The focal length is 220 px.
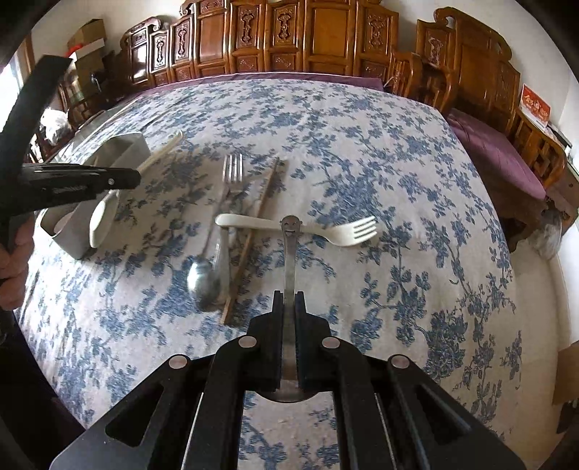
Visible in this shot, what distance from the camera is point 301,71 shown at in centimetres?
94.8

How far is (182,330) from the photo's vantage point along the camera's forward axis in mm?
160

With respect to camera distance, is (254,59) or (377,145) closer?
(377,145)

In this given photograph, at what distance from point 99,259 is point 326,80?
1059 mm

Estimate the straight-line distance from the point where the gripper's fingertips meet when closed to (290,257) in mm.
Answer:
30

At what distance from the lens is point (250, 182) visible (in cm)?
25.2

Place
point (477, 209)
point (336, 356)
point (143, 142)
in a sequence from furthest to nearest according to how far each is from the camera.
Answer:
1. point (143, 142)
2. point (477, 209)
3. point (336, 356)

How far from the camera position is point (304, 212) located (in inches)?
8.82

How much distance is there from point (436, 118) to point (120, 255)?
2.187 feet

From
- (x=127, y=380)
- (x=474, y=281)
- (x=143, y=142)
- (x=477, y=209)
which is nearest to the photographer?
(x=127, y=380)

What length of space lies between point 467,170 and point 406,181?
167 millimetres

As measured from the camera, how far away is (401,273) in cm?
18.3

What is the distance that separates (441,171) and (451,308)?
0.710 feet

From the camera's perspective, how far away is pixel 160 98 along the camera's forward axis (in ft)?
1.73

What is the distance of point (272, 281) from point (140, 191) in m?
0.23

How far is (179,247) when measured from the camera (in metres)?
0.20

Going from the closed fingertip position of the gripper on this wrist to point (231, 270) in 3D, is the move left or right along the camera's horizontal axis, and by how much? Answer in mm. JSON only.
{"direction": "left", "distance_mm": 51}

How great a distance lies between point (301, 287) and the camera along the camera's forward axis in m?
0.18

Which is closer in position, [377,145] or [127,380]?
[127,380]

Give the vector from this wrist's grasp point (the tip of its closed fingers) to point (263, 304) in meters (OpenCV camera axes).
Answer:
(-0.020, 0.012, 0.044)

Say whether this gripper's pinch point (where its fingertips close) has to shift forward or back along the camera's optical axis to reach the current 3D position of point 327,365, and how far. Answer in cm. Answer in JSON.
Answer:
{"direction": "back", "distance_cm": 5.7}

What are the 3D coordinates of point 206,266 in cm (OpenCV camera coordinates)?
(-7.1, 1.9, 18.5)

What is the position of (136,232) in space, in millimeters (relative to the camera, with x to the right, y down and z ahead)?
(-178, -14, 219)

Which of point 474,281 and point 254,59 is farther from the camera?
point 254,59

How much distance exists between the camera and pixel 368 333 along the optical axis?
15.6 centimetres

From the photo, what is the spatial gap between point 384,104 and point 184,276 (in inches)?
20.56

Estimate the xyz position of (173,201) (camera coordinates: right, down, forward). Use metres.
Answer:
(-0.140, -0.052, 0.242)
